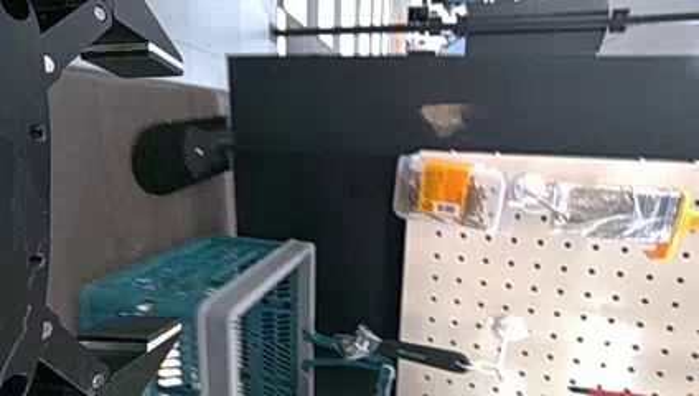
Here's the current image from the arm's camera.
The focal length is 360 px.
(1) The wrench at pixel [412, 352] and the point at [287, 111]: which of them is farther from the lens? Reply in plain English.
Solution: Of the wrench at pixel [412, 352] and the point at [287, 111], the more remote from the camera is the point at [287, 111].
(2) The point at [94, 154] is less than 24 centimeters from camera, true?
Solution: No.
(3) Distance of the point at [193, 314] from the lens? Reply in plain English.
Solution: Seen from the camera, the point at [193, 314] lies at a depth of 28.3 centimeters.
(4) Based on this photo, what's the distance between the point at [551, 187] and the wrench at pixel [412, 352]? Reply in plain English.
Solution: The vector from the point at [551, 187] to the wrench at pixel [412, 352] has a length of 22.1 centimeters.
(5) Compute the norm of the vector from the point at [71, 311] to the point at [287, 111]. Reply in plain English.
Solution: The Euclidean distance from the point at [71, 311] to the point at [287, 111] measures 33.5 centimeters.
(6) At what distance from the camera does the point at [412, 355] appear? Reply in plain English.
Solution: In this image, the depth of the point at [412, 355] is roughly 38.2 centimeters.
(7) Compute the depth of the point at [71, 311] in camera coordinates. Reply in plain English.
Solution: The distance from the camera to the point at [71, 311] is 31.0 centimeters.
